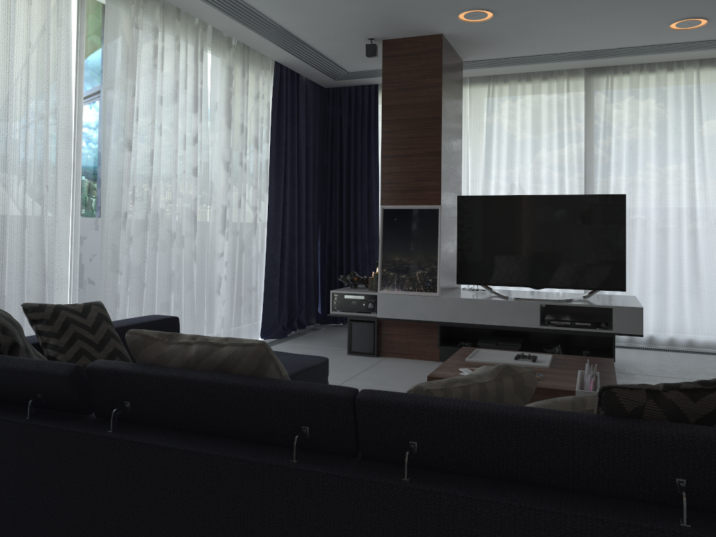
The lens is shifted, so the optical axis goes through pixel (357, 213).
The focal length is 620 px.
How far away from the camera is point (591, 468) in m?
1.29

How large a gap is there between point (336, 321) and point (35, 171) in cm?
385

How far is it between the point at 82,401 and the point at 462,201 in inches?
140

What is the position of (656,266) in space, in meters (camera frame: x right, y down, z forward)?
(2.70, 0.48, 5.58)

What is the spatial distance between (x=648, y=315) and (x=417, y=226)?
7.98ft

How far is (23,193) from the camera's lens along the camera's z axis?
130 inches

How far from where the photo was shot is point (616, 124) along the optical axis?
18.8 ft

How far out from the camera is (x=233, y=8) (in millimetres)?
4326

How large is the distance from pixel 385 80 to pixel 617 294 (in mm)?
2929

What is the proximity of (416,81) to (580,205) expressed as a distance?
1.58m

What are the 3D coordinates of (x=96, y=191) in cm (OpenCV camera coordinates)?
(-170, -14, 401)

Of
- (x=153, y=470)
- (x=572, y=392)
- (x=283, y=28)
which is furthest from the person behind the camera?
(x=283, y=28)

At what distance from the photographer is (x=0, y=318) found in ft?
6.54

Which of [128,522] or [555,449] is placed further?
[128,522]

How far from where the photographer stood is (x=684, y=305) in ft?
18.0

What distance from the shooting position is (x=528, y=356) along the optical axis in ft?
10.3

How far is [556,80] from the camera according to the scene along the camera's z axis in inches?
235

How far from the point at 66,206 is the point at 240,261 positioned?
186cm

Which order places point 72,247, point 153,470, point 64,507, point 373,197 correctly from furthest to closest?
point 373,197, point 72,247, point 64,507, point 153,470

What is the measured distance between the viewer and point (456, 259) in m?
5.32

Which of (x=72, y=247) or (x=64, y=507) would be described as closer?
(x=64, y=507)

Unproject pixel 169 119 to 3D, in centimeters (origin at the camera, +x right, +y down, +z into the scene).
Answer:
(-133, -66, 434)

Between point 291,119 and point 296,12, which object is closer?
point 296,12
